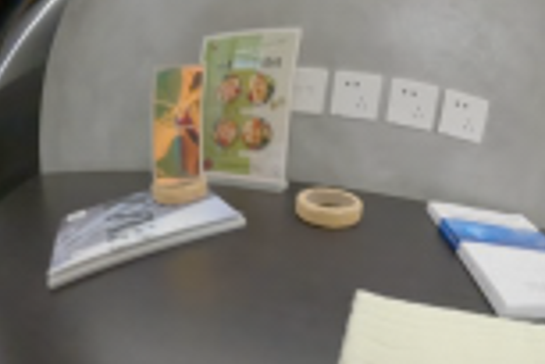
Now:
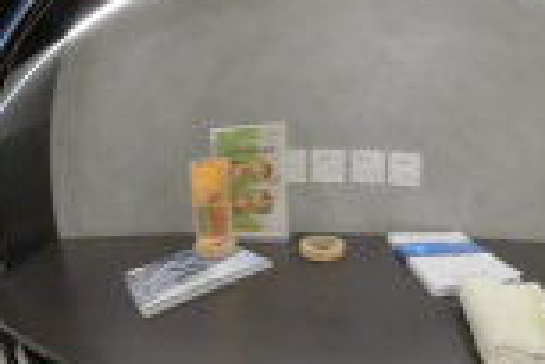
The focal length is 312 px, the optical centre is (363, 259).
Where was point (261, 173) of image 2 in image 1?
[259, 93]
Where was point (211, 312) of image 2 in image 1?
[127, 292]
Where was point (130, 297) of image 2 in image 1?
[49, 254]
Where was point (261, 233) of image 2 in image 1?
[250, 177]
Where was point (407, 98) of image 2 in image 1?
[477, 26]
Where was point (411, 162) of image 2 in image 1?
[474, 108]
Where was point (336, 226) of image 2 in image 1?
[356, 181]
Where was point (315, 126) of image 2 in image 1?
[344, 41]
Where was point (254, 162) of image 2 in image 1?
[252, 77]
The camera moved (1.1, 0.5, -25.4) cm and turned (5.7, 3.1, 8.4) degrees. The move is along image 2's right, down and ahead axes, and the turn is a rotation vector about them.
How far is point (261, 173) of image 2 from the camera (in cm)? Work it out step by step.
In image 1: (259, 93)
Lens distortion: too large to triangulate
Depth by eye ≈ 74.3 cm
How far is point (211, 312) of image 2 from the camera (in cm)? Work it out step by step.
In image 1: (127, 292)
Lens distortion: too large to triangulate
Depth by eye ≈ 48.8 cm
